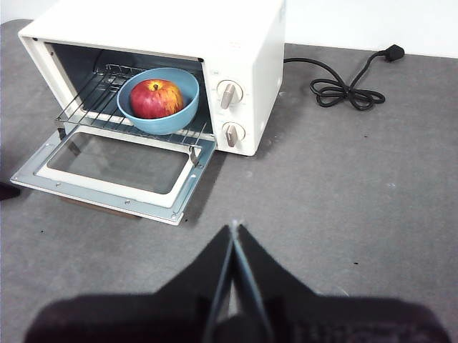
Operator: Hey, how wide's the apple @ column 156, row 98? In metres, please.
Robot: Around 0.072 m
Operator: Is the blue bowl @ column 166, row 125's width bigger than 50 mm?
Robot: Yes
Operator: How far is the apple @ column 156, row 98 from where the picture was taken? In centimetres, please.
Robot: Around 44.4 cm
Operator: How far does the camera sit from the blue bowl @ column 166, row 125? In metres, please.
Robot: Around 0.448 m
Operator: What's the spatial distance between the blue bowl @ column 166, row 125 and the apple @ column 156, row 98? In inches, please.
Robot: Around 1.5 in
